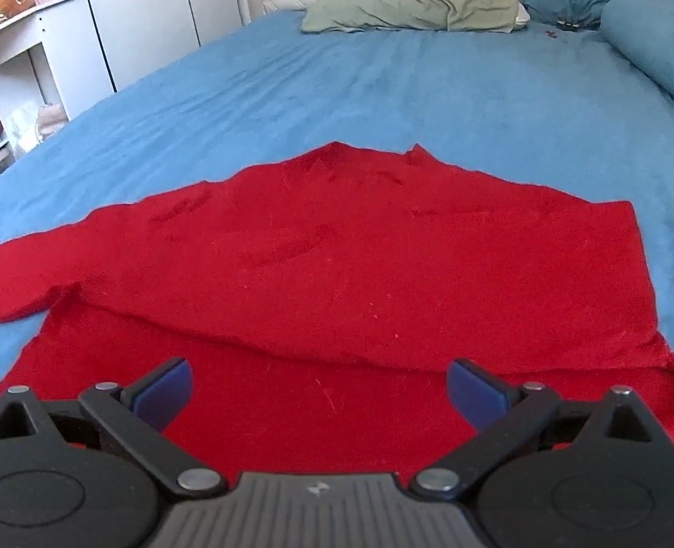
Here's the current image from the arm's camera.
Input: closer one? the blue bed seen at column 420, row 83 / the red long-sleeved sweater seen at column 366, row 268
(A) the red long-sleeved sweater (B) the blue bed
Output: (A)
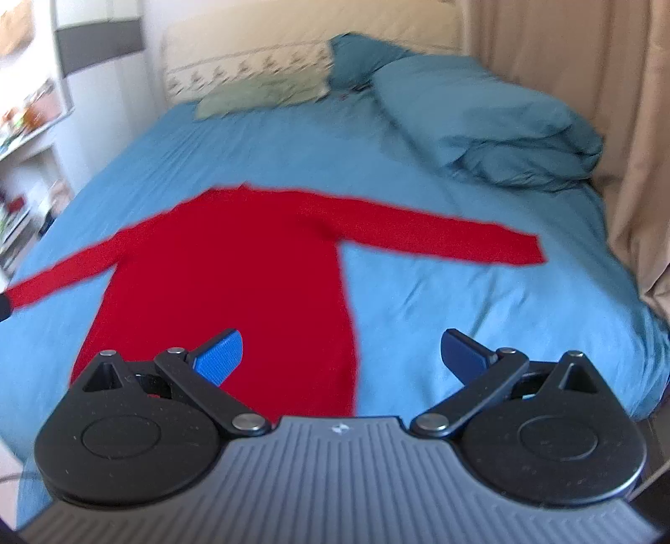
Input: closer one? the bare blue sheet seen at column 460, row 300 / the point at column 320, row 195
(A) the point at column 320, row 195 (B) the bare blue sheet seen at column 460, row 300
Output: (B)
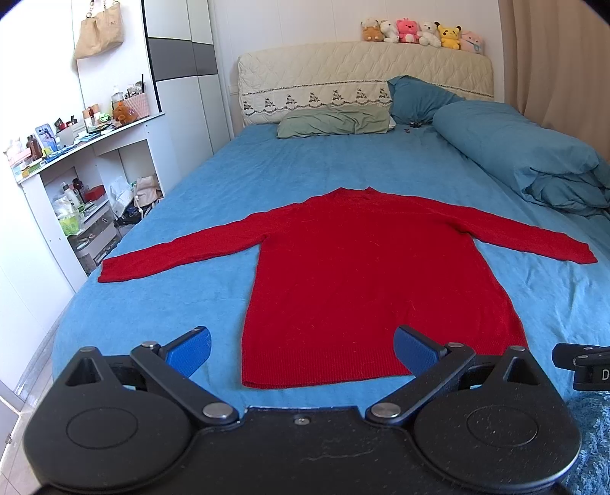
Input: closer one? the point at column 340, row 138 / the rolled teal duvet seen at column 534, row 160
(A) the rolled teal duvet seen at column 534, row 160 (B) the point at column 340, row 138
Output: (A)
